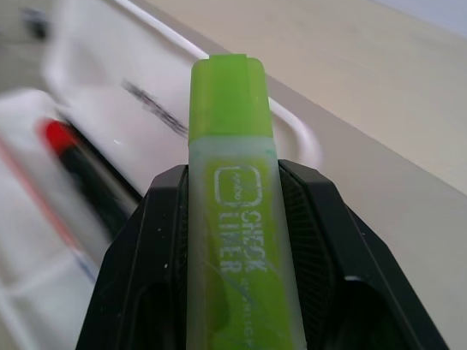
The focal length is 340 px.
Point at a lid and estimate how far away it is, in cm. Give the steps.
Pixel: (230, 99)
Edges: (190, 99), (266, 94)
Apparent size = √((266 − 190)² + (99 − 94)²) = 76 px
True size ≈ 2.3 cm
Distance = focal length × true size ÷ apparent size = 340 × 2.3 ÷ 76 = 10.3 cm
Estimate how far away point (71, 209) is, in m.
0.211
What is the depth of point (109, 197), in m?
0.217
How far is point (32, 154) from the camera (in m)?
0.238
